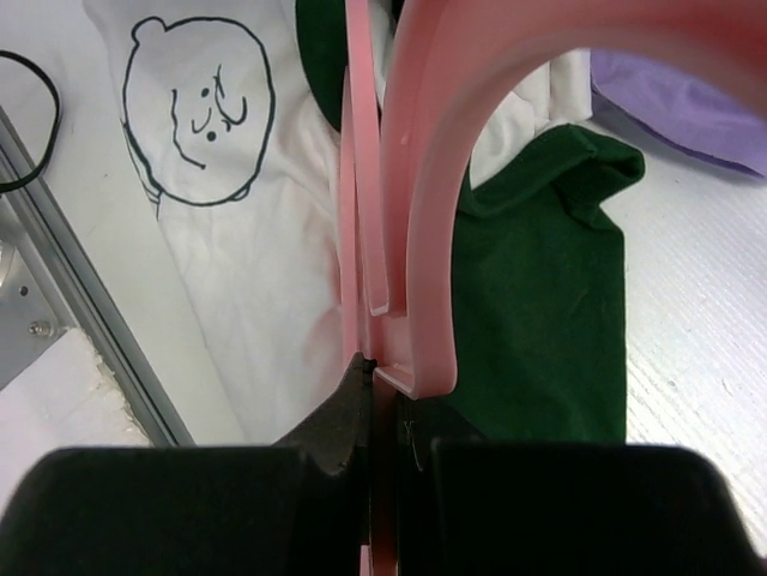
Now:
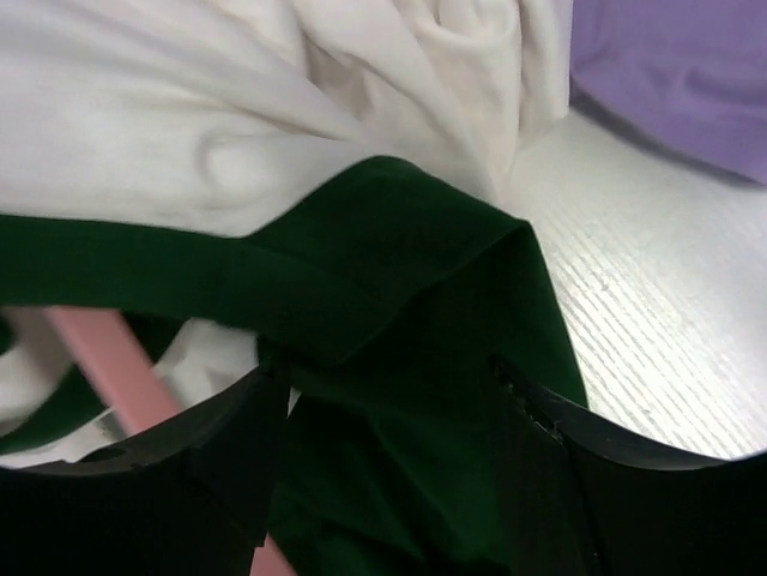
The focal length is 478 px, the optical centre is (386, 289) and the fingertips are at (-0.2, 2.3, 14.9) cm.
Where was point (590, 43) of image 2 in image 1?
[606, 68]
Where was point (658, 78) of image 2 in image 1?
[663, 92]
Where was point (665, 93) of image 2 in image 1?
[670, 103]
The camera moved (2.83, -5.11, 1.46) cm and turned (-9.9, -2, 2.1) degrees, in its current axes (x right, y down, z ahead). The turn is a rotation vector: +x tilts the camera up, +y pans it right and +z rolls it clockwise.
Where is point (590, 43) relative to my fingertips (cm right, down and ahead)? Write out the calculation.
In image 1: (606, 68)
Lens distortion: small
Without the rotation = (606, 68) rotated by (9.9, 2, -2.1) degrees = (641, -57)
Disparity in y = -57 - 43 = -100 px
Pixels from centre = -57 - 289 = -346 px
Depth = (focal length * move down - pixels from centre * move ahead) / disparity = (478 * (-5.11) - (-346) * 1.46) / (-100) = (-2442.58 - (-505.16)) / (-100) = -1937.42 / (-100) = 19.4 cm
Right of the camera ≈ 8.4 cm
Down from the camera ≈ -10.1 cm
Offset = (right, down, depth) - fingertips = (8.4, -10.1, 19.4) - (-0.2, 2.3, 14.9) = (8.6, -12.4, 4.5) cm
Between the fingers? no
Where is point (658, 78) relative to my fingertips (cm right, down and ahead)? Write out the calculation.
In image 1: (663, 92)
Lens distortion: small
Without the rotation = (663, 92) rotated by (9.9, 2, -2.1) degrees = (704, -31)
Disparity in y = -31 - 78 = -109 px
Pixels from centre = -31 - 289 = -320 px
Depth = (focal length * move down - pixels from centre * move ahead) / disparity = (478 * (-5.11) - (-320) * 1.46) / (-109) = (-2442.58 - (-467.2)) / (-109) = -1975.38 / (-109) = 18.1 cm
Right of the camera ≈ 10.5 cm
Down from the camera ≈ -8.1 cm
Offset = (right, down, depth) - fingertips = (10.5, -8.1, 18.1) - (-0.2, 2.3, 14.9) = (10.7, -10.4, 3.2) cm
Between the fingers? no
